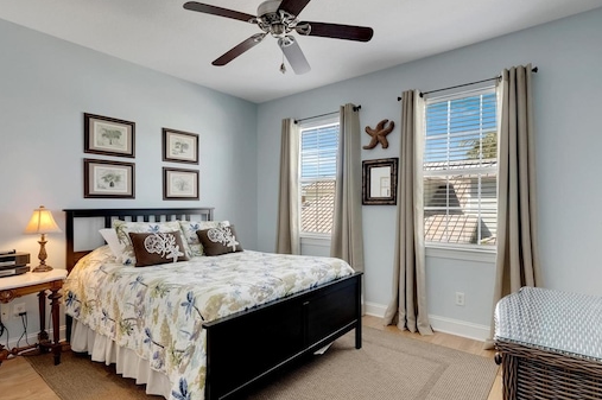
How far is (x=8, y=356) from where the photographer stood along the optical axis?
8.59 ft

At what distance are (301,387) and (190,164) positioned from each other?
283 cm

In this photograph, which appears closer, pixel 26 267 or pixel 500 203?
pixel 26 267

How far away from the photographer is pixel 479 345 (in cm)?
320

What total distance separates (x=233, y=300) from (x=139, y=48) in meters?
2.65

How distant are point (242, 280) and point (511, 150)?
8.14 ft

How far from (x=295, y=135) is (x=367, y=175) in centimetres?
117

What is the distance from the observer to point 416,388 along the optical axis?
245cm

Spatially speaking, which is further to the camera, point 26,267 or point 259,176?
point 259,176

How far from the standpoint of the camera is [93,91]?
10.8 ft

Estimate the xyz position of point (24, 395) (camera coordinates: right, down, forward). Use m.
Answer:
(-1.81, 1.28, 2.21)

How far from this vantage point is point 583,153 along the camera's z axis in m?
2.89

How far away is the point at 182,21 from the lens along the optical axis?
9.22 ft

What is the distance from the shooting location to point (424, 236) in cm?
365

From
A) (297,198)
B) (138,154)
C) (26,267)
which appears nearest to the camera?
(26,267)

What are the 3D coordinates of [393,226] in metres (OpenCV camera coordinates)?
(0.99, 0.28, 3.84)

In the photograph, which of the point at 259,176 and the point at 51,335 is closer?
the point at 51,335

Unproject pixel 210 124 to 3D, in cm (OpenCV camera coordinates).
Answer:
(-117, -98, 445)

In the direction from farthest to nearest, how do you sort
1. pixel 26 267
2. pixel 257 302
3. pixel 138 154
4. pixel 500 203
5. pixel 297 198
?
pixel 297 198, pixel 138 154, pixel 500 203, pixel 26 267, pixel 257 302

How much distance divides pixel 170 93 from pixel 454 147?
312 centimetres

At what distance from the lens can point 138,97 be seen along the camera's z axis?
3.67 metres

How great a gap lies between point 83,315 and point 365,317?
2.77 metres

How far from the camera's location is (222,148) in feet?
15.2
